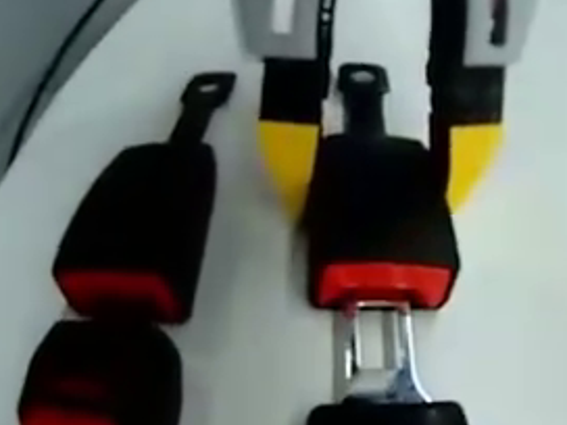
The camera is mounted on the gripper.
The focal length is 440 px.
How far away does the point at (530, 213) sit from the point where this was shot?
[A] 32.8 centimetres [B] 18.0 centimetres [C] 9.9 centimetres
B
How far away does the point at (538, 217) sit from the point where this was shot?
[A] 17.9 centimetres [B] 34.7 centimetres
A
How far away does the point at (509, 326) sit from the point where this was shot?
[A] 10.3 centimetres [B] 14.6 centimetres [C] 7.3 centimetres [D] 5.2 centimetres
B
